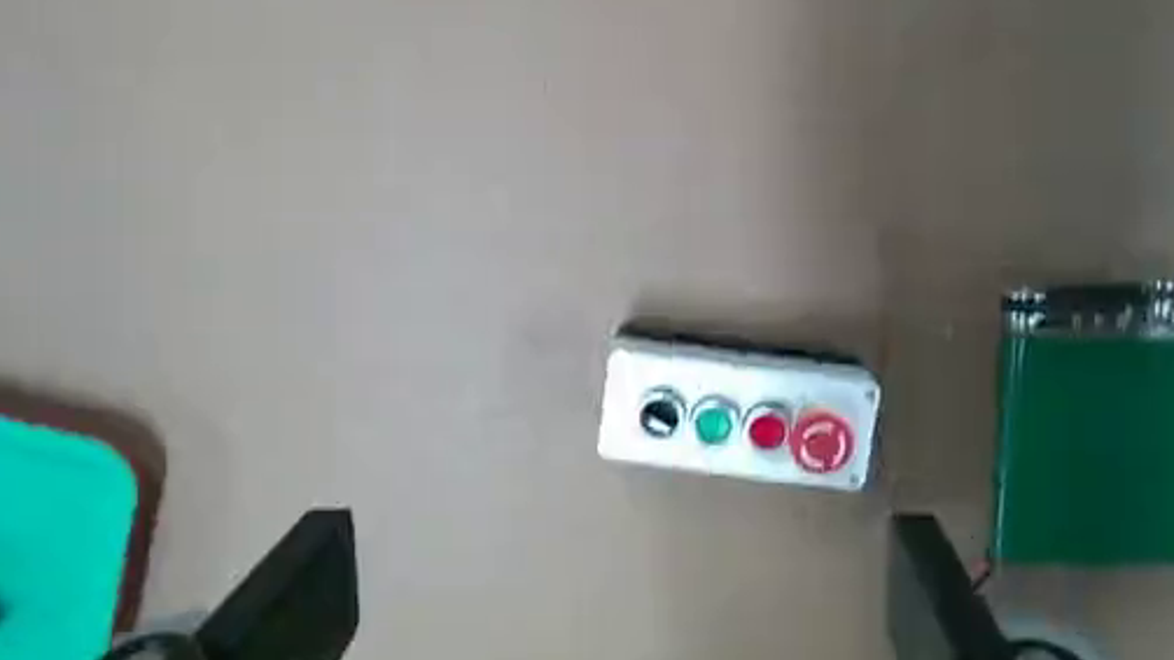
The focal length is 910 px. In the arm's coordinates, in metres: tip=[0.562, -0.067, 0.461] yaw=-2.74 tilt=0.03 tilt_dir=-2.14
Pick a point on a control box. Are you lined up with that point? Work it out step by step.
Control box: at (696, 406)
Where the gripper would land: (658, 234)
Gap right in the picture: about 0.023 m
Gap up in the picture: about -0.101 m
Picture right, in the arm's axes = (cos(yaw), sin(yaw)) = (cos(-2.74), sin(-2.74)) = (-0.920, -0.391)
Picture up, in the arm's axes = (-sin(yaw), cos(yaw)) = (0.391, -0.920)
Move = gap right * picture right + gap up * picture up = 0.023 * (-0.920, -0.391) + (-0.101) * (0.391, -0.920) = (-0.061, 0.084) m
Target = tip + move = (0.562, -0.067) + (-0.061, 0.084) = (0.501, 0.017) m
Distance to move = sqrt((-0.061)^2 + 0.084^2) = 0.104 m
Lined up (within 0.02 m)? 0.104 >= 0.02, so no
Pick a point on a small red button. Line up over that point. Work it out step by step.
Small red button: at (820, 437)
Where the gripper would land: (658, 234)
Gap right in the picture: about 0.098 m
Gap up in the picture: about -0.118 m
Picture right, in the arm's axes = (cos(yaw), sin(yaw)) = (cos(-2.74), sin(-2.74)) = (-0.920, -0.391)
Picture up, in the arm's axes = (-sin(yaw), cos(yaw)) = (0.391, -0.920)
Move = gap right * picture right + gap up * picture up = 0.098 * (-0.920, -0.391) + (-0.118) * (0.391, -0.920) = (-0.136, 0.070) m
Target = tip + move = (0.562, -0.067) + (-0.136, 0.070) = (0.426, 0.003) m
Distance to move = sqrt((-0.136)^2 + 0.070^2) = 0.153 m
Already lined up (within 0.02 m)? 0.153 >= 0.02, so no
